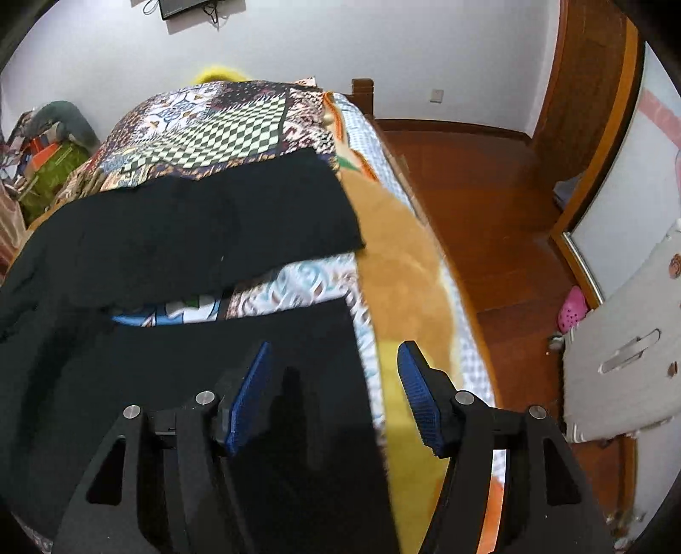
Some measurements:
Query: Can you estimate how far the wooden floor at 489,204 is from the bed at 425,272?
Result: 107.7 cm
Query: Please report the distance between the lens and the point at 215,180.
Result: 25.4 cm
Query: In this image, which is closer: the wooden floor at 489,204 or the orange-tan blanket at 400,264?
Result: The orange-tan blanket
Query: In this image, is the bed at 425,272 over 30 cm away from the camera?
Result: No
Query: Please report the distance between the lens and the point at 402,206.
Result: 24.5 cm
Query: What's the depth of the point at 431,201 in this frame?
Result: 103.2 cm
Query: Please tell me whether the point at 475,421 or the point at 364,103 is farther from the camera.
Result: The point at 364,103
